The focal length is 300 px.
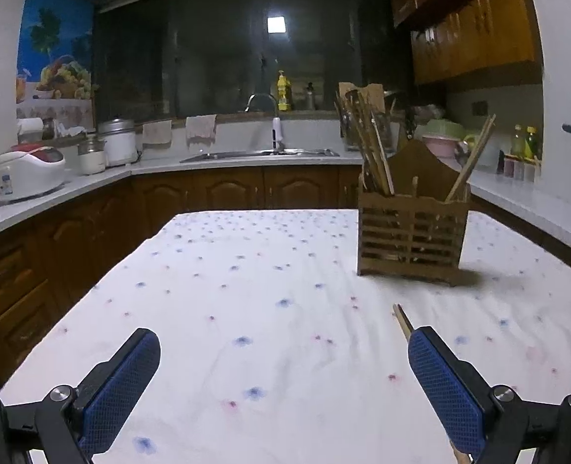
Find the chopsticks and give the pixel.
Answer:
[402, 317]

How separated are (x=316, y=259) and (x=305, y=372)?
23.1 cm

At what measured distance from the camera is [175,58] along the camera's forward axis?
6.173ft

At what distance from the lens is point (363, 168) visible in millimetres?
361

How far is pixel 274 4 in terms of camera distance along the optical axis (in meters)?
1.74

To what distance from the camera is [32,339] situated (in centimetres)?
71.0

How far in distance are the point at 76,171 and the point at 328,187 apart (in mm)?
1415

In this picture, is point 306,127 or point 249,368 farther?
point 306,127

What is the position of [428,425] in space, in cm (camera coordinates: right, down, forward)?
(10.6, 14.2, 17.3)

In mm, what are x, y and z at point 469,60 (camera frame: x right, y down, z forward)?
(855, -807, 1061)

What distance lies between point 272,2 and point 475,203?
1.94 m

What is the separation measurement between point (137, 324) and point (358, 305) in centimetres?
25.2

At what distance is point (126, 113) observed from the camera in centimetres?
199.9

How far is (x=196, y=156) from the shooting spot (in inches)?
71.00

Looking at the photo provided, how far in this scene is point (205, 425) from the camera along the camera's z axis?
0.18 meters

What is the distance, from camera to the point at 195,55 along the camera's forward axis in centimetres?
187.4

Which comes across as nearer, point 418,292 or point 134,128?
point 418,292

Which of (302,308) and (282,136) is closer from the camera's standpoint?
(302,308)
